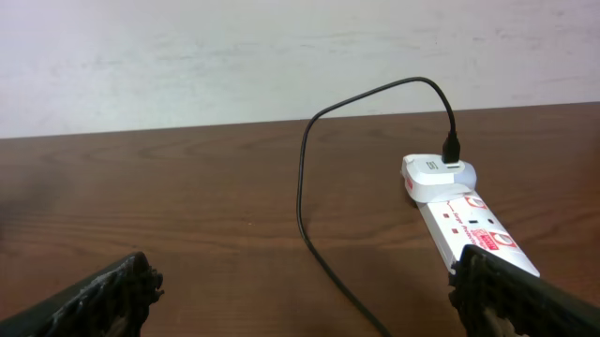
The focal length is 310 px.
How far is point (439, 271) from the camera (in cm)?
27.9
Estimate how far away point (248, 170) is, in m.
0.463
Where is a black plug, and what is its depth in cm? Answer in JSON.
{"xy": [451, 149], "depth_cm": 32.6}
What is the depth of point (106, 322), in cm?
6.9
